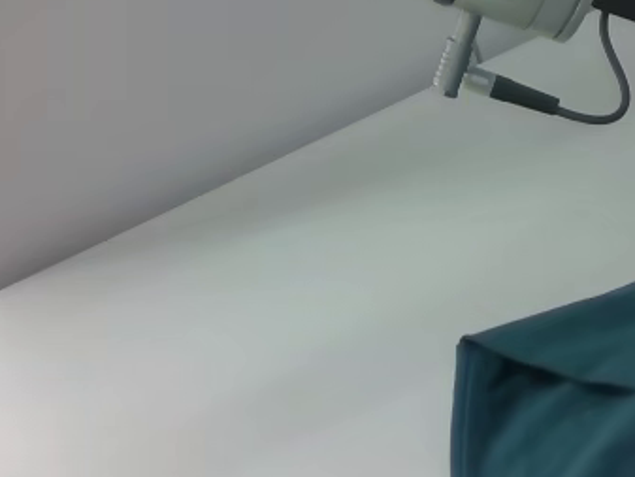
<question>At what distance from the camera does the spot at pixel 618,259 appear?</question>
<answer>That's 51.8 centimeters.</answer>
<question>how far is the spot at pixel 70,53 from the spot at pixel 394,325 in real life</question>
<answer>About 32.2 centimeters, straight-line.</answer>
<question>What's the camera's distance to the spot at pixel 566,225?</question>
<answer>Estimated at 56.5 centimeters.</answer>
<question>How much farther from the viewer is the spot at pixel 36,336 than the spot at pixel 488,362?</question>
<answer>Just about 23.8 centimeters.</answer>
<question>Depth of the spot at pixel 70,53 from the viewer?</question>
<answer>74.7 centimeters.</answer>
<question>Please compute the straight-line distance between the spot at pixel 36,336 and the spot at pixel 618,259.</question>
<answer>I get 35.6 centimeters.</answer>
